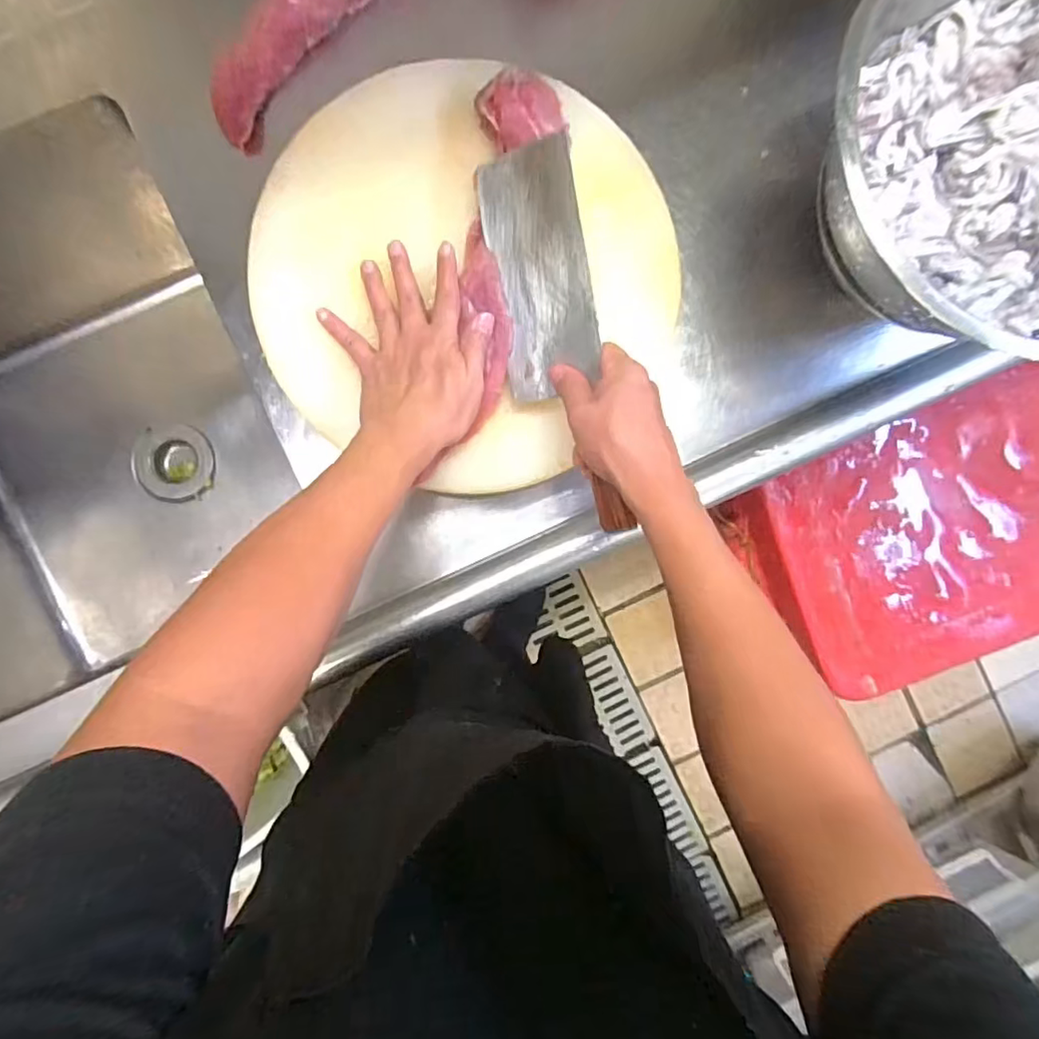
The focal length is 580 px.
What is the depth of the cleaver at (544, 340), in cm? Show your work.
Opposite edges: (541, 138), (606, 532)
True size ≈ 32.2 cm
Apparent size = √((606 − 541)² + (532 − 138)²) = 399 px
Depth = focal length × true size / apparent size = 580 × 32.2 / 399 = 46.8 cm
